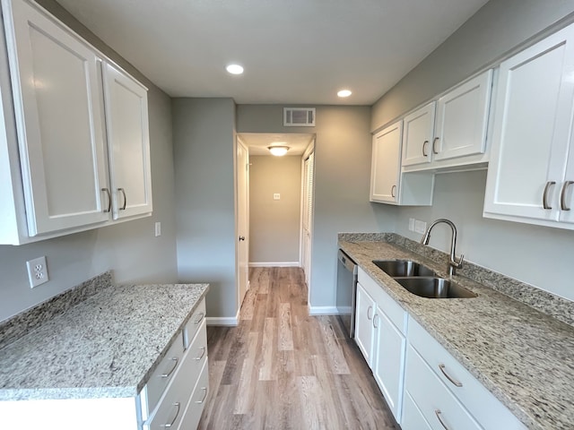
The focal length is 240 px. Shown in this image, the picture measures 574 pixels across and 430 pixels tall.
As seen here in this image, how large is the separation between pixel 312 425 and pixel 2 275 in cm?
190

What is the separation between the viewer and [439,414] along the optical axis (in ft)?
3.58

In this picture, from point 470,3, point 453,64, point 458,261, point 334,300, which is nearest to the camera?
point 470,3

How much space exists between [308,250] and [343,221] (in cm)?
87

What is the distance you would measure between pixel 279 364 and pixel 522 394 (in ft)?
6.01

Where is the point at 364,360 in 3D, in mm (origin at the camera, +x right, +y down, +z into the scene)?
(727, 1366, 2270)

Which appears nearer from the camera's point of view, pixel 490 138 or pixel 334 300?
pixel 490 138

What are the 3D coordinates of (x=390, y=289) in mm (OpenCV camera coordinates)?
(655, 473, 1531)

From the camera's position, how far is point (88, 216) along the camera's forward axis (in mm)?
1059

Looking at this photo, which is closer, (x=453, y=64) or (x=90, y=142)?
(x=90, y=142)

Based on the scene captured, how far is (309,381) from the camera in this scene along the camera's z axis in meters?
2.01

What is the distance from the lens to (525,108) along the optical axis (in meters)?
1.05

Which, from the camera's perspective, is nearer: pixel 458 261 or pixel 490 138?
pixel 490 138

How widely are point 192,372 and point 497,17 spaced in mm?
2442

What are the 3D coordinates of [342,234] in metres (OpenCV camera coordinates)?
(0.66, 0.23, 2.89)

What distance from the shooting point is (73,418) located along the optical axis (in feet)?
2.78

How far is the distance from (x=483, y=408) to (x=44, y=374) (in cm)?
154

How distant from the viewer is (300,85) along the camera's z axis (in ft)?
7.27

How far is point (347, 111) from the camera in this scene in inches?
109

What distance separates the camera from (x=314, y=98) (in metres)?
2.53

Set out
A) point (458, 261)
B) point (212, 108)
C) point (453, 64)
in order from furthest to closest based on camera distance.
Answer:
point (212, 108) → point (458, 261) → point (453, 64)

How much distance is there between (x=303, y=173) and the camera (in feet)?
13.5

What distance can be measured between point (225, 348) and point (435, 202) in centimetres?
243
